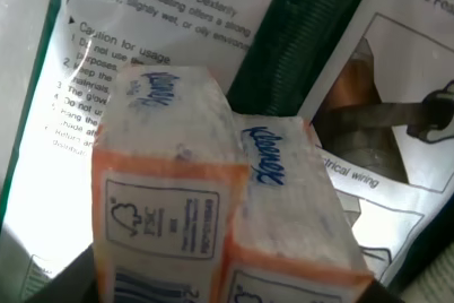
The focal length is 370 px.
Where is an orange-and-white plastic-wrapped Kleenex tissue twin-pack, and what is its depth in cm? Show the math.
Pixel: (169, 169)
Edge pixels: (93, 184), (245, 184)
Apparent size = 245 - 93 = 152 px
True size ~ 2.5 cm
Depth = focal length * true size / apparent size = 370 * 2.5 / 152 = 6.1 cm
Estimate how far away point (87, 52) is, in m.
0.10
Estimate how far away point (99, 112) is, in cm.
10.3
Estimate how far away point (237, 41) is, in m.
0.10
